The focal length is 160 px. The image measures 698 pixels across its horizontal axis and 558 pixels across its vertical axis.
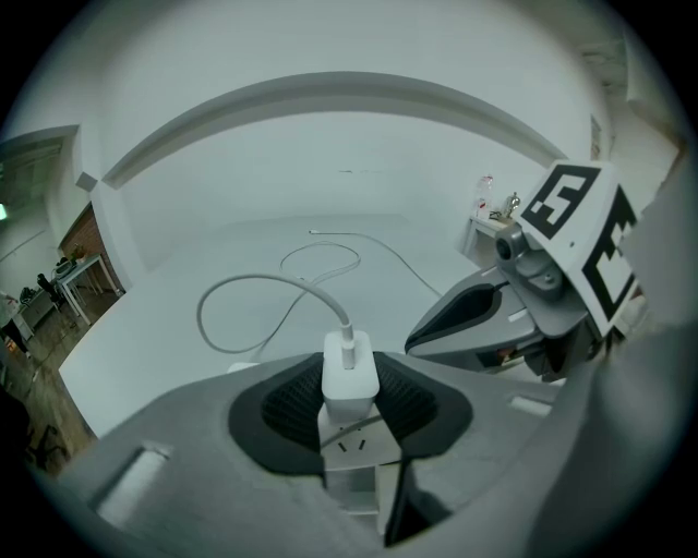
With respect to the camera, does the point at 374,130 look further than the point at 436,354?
Yes

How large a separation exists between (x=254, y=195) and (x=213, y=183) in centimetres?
33.9

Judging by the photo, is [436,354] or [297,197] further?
[297,197]

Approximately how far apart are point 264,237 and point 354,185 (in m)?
0.606

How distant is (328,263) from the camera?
378 mm

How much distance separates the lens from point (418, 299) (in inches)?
10.21

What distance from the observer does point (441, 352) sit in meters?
0.101

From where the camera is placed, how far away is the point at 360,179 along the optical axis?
2.845ft

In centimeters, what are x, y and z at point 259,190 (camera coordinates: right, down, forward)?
(-54.5, -52.8, 87.1)

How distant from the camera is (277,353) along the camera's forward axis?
0.577 ft

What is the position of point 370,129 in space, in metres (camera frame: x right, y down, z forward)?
(0.124, -0.812, 0.724)

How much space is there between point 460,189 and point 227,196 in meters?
1.529

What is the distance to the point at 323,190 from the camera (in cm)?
89.4

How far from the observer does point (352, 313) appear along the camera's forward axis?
0.237 m

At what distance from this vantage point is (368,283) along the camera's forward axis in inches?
11.92

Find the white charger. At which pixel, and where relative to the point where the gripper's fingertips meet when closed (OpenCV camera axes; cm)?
[349,373], offset (-0.7, 0.2, -2.4)

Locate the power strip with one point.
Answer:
[351,452]

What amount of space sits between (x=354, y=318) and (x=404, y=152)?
1003mm

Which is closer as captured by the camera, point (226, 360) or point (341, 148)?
point (226, 360)
